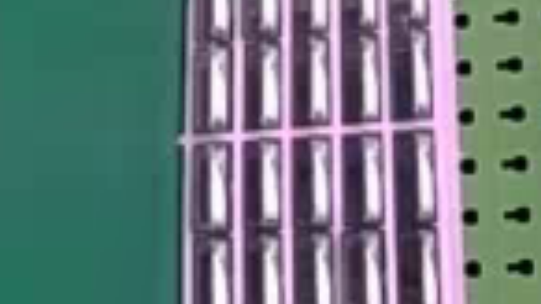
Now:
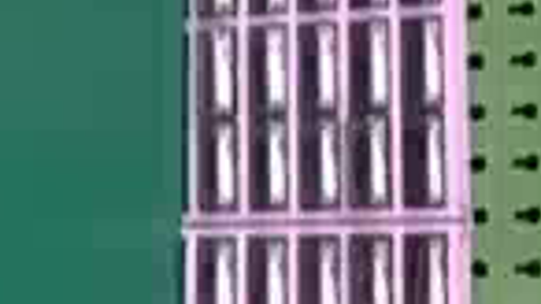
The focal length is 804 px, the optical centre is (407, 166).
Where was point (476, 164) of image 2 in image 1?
[470, 270]
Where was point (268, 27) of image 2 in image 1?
[262, 143]
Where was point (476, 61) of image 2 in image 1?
[467, 165]
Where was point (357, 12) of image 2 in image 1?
[350, 128]
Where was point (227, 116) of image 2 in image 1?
[222, 232]
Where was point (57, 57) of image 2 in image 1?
[52, 189]
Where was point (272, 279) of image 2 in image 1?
out of view
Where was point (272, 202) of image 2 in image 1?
out of view
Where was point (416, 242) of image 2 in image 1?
out of view
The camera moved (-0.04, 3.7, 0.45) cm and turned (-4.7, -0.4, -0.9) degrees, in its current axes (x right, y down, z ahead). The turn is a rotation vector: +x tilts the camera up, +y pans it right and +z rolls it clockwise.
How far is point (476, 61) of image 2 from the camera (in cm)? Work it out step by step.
In image 1: (467, 165)
Lens distortion: small
Without the rotation = (467, 165) rotated by (4.7, 0.4, 0.9) degrees = (473, 100)
Disparity in y = 100 - 61 = 39 px
Pixels from centre = 100 - 166 = -66 px
Depth = (focal length * move down - pixels from centre * move ahead) / disparity = (804 * 3.7 - (-66) * 0.45) / 39 = (2974.8 - (-29.7)) / 39 = 3004.5 / 39 = 77.0 cm
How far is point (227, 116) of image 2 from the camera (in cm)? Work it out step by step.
In image 1: (222, 232)
Lens distortion: small
Without the rotation = (222, 232) rotated by (4.7, 0.4, 0.9) degrees = (228, 163)
Disparity in y = 163 - 116 = 47 px
Pixels from centre = 163 - 166 = -3 px
Depth = (focal length * move down - pixels from centre * move ahead) / disparity = (804 * 3.7 - (-3) * 0.45) / 47 = (2974.8 - (-1.35)) / 47 = 2976.15 / 47 = 63.3 cm
